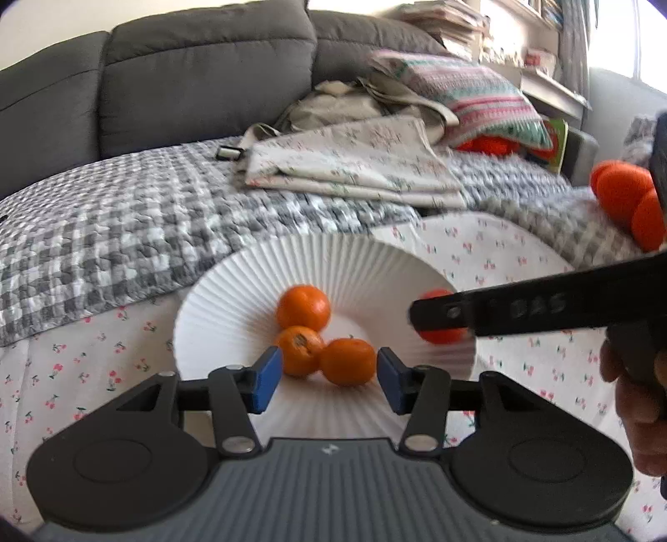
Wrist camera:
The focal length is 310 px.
Question: Point [140, 91] and point [219, 255]: which is further from the camera?
Answer: point [140, 91]

Question: how far apart point [363, 172] and point [219, 255]
(in metres)
Answer: 0.233

Question: Compute the depth of point [303, 197] in camera coordinates. (in metres)
Answer: 0.364

Question: So how far away from us is point [296, 203] in this picture (metres)?
Answer: 0.354

Question: I need to know: is point [486, 206] over 0.89 m from the camera? Yes or no?
Answer: no

Question: Is the distance from the camera to point [537, 76] greater than the distance to point [363, 172]? Yes or no?
Answer: yes

